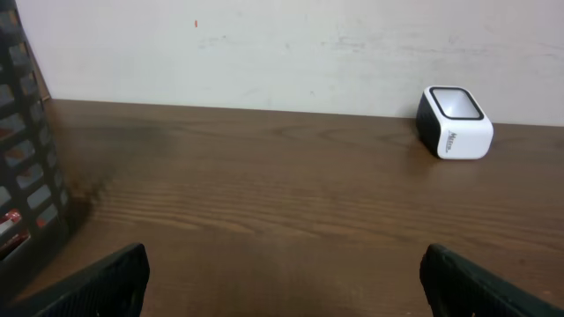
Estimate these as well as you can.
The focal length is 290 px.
Operator: How far do I need to slide sideways to line up with the white box-shaped barcode scanner?
Robot: For the white box-shaped barcode scanner: 264 mm right.
Operator: Tool tip moves 180 mm along its heading. Still short of the white box-shaped barcode scanner afterwards?
Robot: yes
